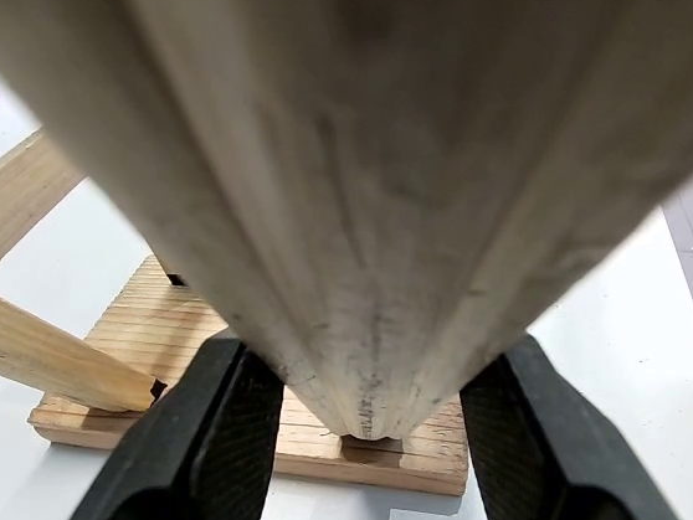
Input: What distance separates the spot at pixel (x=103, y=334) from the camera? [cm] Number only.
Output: 22.9
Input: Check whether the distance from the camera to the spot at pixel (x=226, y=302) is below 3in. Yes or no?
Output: yes
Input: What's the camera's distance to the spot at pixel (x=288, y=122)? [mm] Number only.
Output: 35
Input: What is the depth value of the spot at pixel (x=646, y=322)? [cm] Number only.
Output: 24.4
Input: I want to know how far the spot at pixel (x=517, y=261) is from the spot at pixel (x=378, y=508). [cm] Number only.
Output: 17.2
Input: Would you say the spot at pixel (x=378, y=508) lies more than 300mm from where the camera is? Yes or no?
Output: no
